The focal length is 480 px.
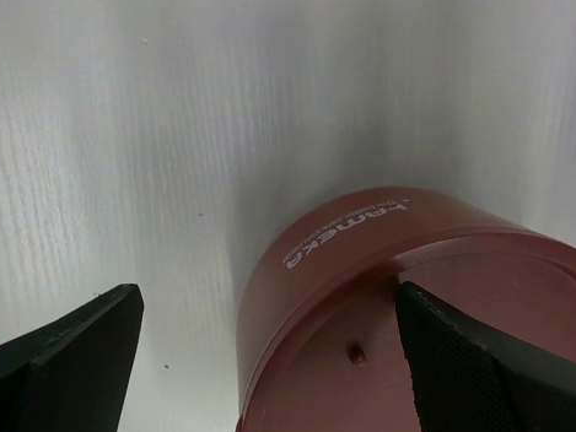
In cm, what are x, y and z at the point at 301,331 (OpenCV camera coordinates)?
(0.4, 3.4, 13.8)

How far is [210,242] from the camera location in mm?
231

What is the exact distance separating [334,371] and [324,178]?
103 mm

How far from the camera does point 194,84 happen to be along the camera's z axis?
212 millimetres

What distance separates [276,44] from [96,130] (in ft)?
0.291

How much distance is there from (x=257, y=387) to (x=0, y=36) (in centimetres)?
17.7

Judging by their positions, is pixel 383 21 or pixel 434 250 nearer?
pixel 434 250

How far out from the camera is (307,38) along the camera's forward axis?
0.703 feet

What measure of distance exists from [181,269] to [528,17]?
199 mm

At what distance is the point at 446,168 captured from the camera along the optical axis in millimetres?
239

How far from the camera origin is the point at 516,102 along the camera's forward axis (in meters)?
0.235

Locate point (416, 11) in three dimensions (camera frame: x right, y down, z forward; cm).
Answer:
(5.7, -9.0, 21.8)

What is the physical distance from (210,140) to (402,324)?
0.399 feet

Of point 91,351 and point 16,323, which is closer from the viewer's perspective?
point 91,351

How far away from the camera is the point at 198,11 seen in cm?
20.5

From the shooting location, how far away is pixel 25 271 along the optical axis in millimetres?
222

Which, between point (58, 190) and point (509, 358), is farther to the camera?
point (58, 190)

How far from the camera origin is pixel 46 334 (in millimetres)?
98

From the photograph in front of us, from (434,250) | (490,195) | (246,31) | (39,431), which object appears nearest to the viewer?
(39,431)

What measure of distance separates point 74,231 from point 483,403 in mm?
191

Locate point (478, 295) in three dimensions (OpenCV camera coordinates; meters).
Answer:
(0.062, 0.026, 0.159)

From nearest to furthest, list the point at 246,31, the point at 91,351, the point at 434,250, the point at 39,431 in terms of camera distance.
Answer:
the point at 39,431 < the point at 91,351 < the point at 434,250 < the point at 246,31

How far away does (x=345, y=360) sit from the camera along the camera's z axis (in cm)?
15.3
